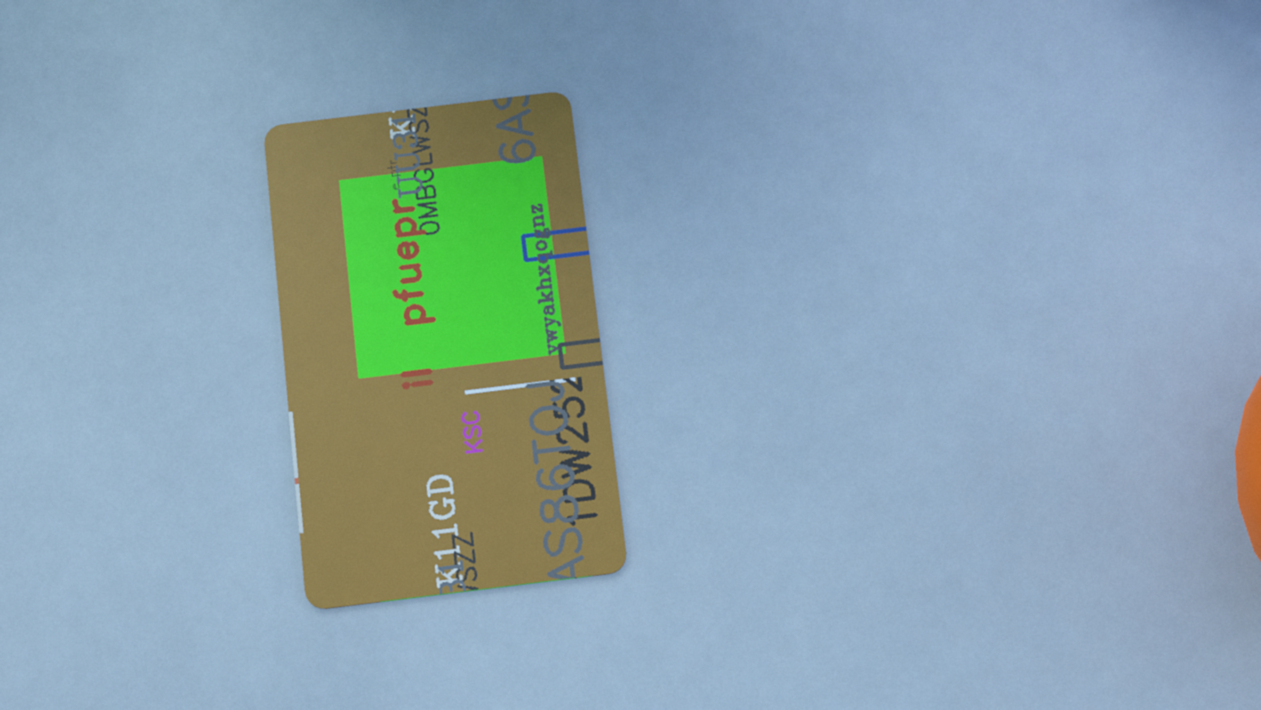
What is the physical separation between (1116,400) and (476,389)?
0.356 ft

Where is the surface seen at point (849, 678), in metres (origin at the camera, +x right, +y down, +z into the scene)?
(0.036, 0.053, 0.425)

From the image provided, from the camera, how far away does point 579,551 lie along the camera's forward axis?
0.431 m

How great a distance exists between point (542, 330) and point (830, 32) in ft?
0.244

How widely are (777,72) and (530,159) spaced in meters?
0.046

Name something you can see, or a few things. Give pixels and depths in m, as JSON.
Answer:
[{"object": "card", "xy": [441, 351], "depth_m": 0.440}]

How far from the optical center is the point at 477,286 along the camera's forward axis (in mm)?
443

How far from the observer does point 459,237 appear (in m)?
0.445

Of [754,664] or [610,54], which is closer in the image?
[754,664]

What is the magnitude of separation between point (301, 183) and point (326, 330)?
2.7 centimetres

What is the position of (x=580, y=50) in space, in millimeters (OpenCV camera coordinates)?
(-9, -54, 454)

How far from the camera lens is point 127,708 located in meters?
0.426

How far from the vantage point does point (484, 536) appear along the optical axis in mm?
431

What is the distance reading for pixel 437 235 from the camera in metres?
0.445

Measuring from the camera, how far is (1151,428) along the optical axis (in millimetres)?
436

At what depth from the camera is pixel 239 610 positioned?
1.409 ft
